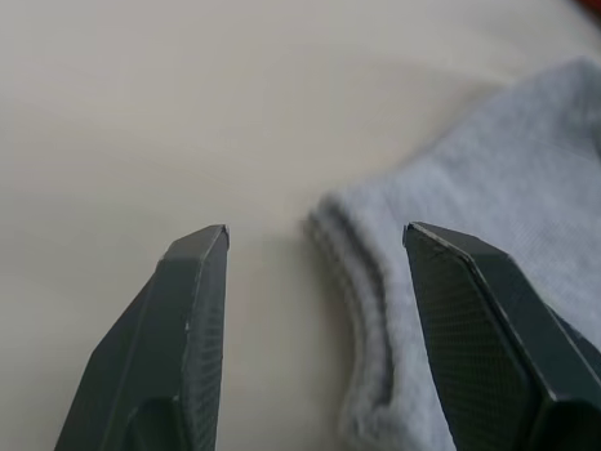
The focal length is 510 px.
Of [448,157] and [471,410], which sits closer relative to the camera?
[471,410]

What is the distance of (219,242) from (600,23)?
12.70 inches

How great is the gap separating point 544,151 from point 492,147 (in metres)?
0.024

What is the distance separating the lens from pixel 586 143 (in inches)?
7.43

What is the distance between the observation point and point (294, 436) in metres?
0.106

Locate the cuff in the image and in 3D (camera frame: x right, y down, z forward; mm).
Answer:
(365, 278), at (14, 11, 112)

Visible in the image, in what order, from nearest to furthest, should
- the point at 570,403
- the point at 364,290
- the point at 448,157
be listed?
the point at 570,403 < the point at 364,290 < the point at 448,157

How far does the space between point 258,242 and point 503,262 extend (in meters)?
0.071

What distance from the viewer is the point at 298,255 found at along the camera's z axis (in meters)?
0.138

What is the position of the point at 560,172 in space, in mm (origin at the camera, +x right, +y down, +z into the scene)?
(87, -18, 176)

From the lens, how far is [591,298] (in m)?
0.148

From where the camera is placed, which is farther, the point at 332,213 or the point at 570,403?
the point at 332,213

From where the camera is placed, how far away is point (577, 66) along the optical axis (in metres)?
0.202

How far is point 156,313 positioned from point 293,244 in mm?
76

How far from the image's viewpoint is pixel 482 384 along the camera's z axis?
68 millimetres

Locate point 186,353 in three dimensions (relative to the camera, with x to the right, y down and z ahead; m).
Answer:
(-0.014, 0.015, 0.061)

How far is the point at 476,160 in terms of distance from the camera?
0.531 feet

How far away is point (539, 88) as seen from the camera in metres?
0.184
